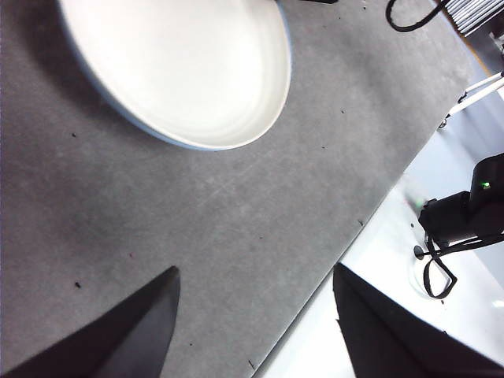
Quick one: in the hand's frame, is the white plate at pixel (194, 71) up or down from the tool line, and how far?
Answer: Up by 2.2 in.
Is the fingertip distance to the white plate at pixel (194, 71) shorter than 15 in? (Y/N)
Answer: Y.
